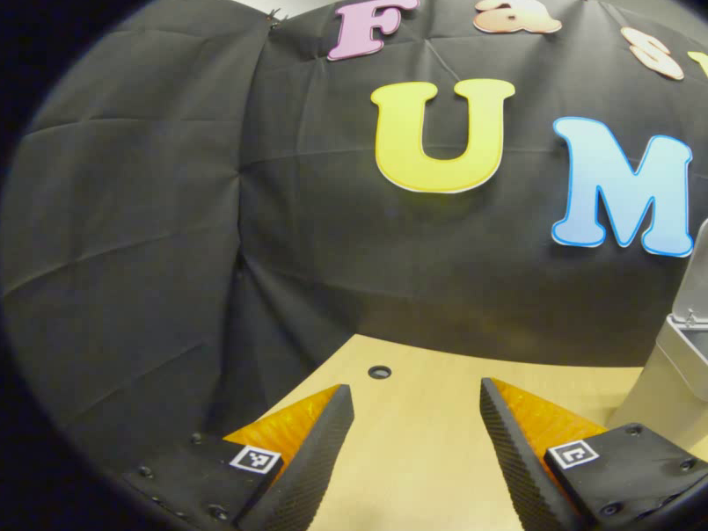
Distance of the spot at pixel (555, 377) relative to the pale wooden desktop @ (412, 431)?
Around 41.6 centimeters.
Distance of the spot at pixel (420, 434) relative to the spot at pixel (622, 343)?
Around 57.5 centimeters.
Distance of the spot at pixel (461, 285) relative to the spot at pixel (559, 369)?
Around 41.1 centimeters.
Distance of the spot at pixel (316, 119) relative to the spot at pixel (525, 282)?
Around 77.2 centimeters.
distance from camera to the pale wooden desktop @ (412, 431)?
It's about 48.2 centimeters away.
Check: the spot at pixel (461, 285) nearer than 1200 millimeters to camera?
Yes
